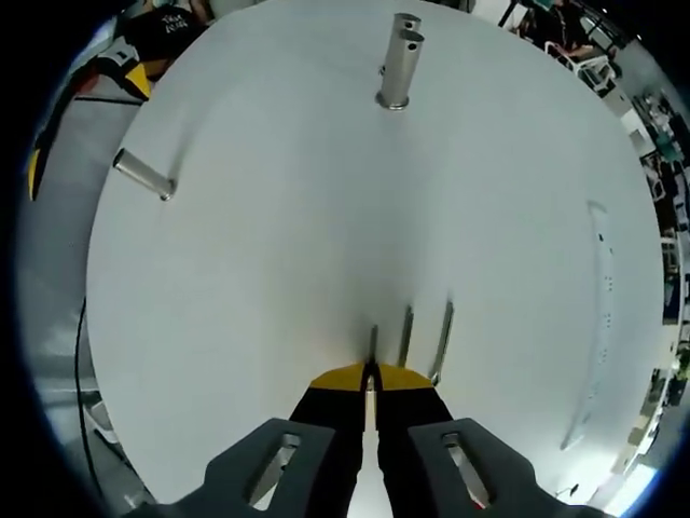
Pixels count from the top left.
Relative to the camera, the surface at (343, 269) sits at a depth of 12.8 centimetres.
The distance from the camera to the surface at (488, 356) is 12.6 centimetres.
In camera coordinates, the surface at (276, 226) has a depth of 12.9 centimetres.
The surface at (519, 408) appears at a camera distance of 12.2 centimetres.
From the viewpoint of this photo, the surface at (332, 351) is 12.3 centimetres away.
